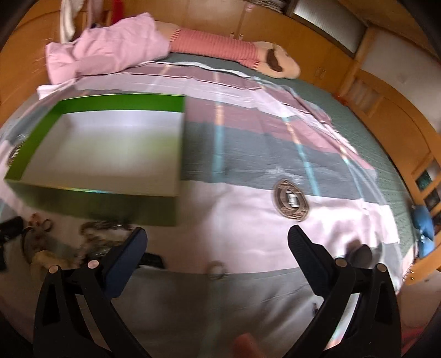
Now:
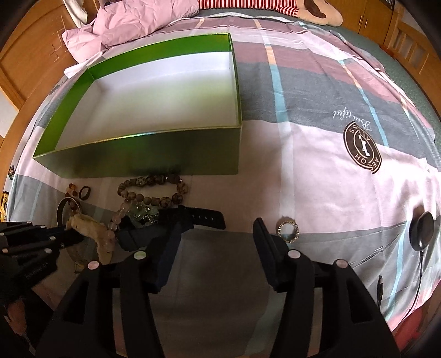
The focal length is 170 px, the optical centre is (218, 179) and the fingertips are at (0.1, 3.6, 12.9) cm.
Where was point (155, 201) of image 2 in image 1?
[110, 243]
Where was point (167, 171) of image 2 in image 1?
[120, 218]
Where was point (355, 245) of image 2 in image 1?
[282, 281]
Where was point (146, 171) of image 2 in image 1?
[102, 215]
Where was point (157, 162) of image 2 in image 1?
[112, 211]
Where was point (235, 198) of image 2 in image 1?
[174, 246]
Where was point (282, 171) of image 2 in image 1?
[214, 225]
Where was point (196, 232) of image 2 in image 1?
[143, 270]
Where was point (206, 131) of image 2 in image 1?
[150, 197]
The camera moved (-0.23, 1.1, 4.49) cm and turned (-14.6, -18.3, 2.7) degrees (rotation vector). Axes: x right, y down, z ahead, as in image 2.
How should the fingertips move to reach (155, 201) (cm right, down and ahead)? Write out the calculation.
Match in image 1: (110, 243)
Lens distortion: too large to triangulate
Depth ≈ 15.7 cm
Right of the camera ≈ -6.1 cm
Down from the camera ≈ 2.1 cm
From the fingertips = (right, down, depth) - fingertips = (-6.1, 2.1, 15.7) - (0.1, 3.6, 12.9) = (-6.2, -1.5, 2.8) cm
Between the fingers? no
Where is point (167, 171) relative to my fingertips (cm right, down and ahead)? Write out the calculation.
Match in image 1: (120, 218)
Lens distortion: too large to triangulate
Depth ≈ 17.0 cm
Right of the camera = (x - centre x) * depth / focal length = (167 - 218) * 17.0 / 170 = -5.1 cm
Down from the camera = (y - centre y) * depth / focal length = (171 - 179) * 17.0 / 170 = -0.8 cm
From the fingertips = (right, down, depth) - fingertips = (-5.1, -0.8, 17.0) - (0.1, 3.6, 12.9) = (-5.2, -4.4, 4.1) cm
Between the fingers? no
